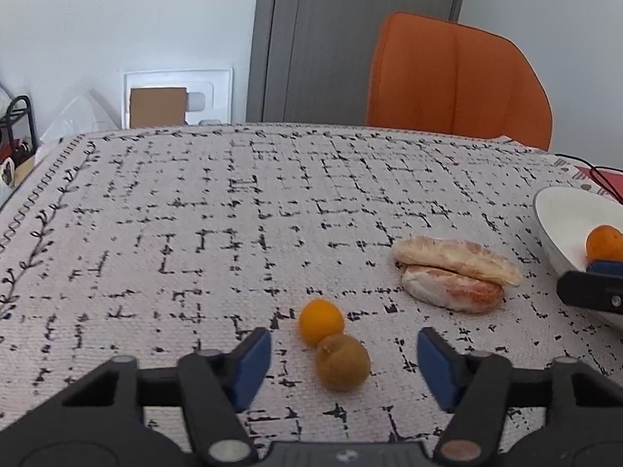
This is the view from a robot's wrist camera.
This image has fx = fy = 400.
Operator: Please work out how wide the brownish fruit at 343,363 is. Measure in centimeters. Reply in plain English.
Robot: About 2.6 centimetres across.
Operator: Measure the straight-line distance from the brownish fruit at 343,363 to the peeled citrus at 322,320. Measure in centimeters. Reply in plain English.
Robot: About 3.0 centimetres.
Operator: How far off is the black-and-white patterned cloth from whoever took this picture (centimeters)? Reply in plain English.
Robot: About 24.1 centimetres.
